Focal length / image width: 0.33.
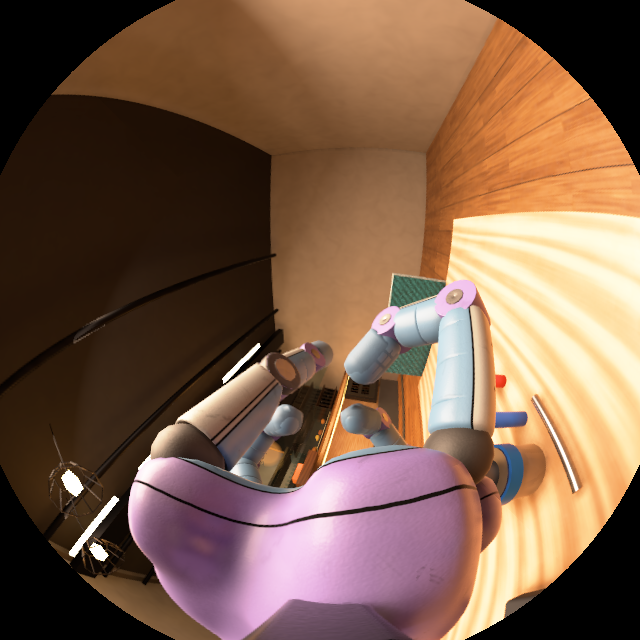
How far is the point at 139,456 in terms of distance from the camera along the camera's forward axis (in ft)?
6.408

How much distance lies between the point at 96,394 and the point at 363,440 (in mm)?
4981

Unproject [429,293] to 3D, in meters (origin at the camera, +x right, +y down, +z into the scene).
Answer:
(0.473, -0.114, 0.825)

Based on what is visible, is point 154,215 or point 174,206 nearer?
point 154,215

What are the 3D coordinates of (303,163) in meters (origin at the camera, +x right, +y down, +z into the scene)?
(-0.423, -4.014, 4.385)

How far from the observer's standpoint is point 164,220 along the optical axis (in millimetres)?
2271

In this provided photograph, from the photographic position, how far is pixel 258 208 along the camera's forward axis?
4584 mm

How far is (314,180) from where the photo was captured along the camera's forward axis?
4522mm

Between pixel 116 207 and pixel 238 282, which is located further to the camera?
pixel 238 282

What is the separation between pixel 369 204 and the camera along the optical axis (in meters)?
4.444

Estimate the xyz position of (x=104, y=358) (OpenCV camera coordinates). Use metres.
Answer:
(-2.702, 0.483, 1.630)

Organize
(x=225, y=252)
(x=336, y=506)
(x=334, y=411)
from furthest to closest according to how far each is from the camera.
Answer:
1. (x=334, y=411)
2. (x=225, y=252)
3. (x=336, y=506)

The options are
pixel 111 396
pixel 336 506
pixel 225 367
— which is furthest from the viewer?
pixel 225 367

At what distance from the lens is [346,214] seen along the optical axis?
469.5 centimetres

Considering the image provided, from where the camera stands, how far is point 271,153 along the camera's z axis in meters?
4.303

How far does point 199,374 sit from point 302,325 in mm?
3554

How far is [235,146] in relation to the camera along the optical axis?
10.264ft

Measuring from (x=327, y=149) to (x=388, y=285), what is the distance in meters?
3.863

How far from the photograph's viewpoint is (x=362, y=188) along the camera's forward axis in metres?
4.322

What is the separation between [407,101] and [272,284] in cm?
551.6

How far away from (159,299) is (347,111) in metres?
4.259

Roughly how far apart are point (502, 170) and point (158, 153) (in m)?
4.053

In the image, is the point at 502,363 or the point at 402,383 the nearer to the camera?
the point at 502,363
